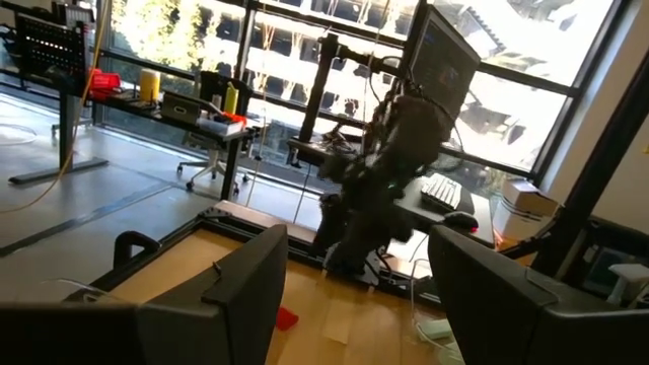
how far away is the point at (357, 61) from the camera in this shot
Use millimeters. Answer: 1153 mm
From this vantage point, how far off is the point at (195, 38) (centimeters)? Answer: 333.0 cm
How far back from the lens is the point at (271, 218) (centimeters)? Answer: 90.1 cm
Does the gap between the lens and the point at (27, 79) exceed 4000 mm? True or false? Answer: false
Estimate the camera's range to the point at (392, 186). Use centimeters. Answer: 43.8 cm
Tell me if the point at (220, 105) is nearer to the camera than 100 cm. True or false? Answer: false
